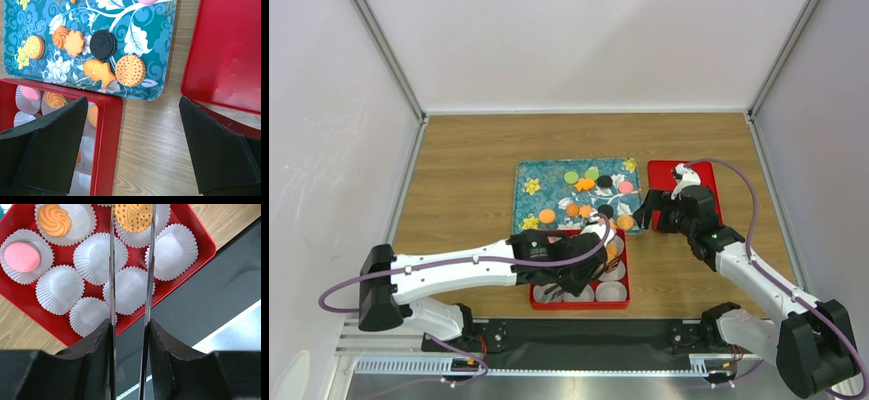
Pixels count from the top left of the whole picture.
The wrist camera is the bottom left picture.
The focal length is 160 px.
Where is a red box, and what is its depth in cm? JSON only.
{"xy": [200, 232], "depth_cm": 20.5}
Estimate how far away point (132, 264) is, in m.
0.252
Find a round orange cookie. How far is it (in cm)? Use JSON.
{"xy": [133, 219], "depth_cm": 18.1}
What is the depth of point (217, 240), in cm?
25.3
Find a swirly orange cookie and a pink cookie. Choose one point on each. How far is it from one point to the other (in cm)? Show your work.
Swirly orange cookie: at (54, 220), depth ≈ 21.5 cm
Pink cookie: at (22, 257), depth ≈ 23.3 cm
Difference in the image plane ≈ 7.1 cm
Depth difference = 23.3 − 21.5 = 1.8 cm
Straight-line distance = √(difference in the image plane² + depth difference²) = √(7.1² + 1.8²) = 7.3 cm
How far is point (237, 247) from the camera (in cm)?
25.6
